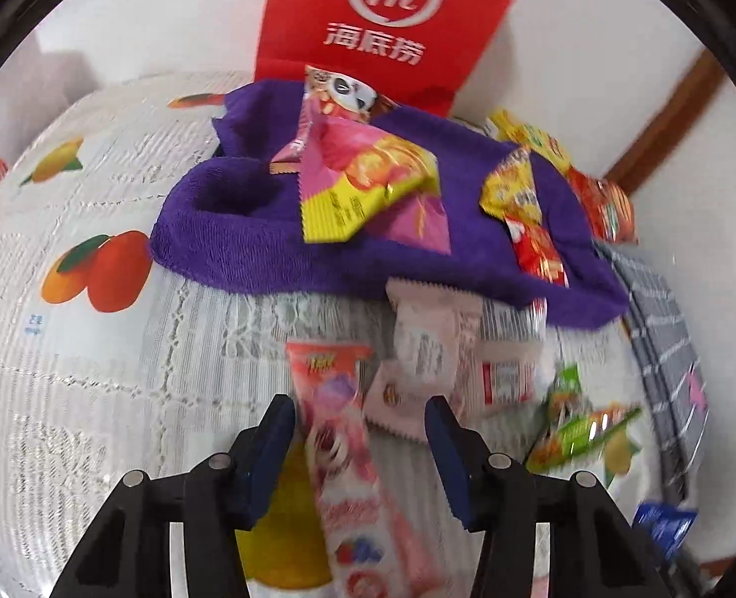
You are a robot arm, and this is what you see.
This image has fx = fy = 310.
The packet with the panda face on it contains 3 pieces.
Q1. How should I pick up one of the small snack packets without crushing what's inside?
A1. Grip it gently by its sealed edge.

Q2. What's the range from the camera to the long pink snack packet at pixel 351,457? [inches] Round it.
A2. about 4 inches

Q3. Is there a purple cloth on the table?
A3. Yes, a purple cloth is lying on the table.

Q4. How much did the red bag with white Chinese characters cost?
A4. The photo can't tell me what the bag cost.

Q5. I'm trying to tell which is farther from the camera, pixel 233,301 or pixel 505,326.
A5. pixel 505,326

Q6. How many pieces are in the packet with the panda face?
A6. 3 pieces

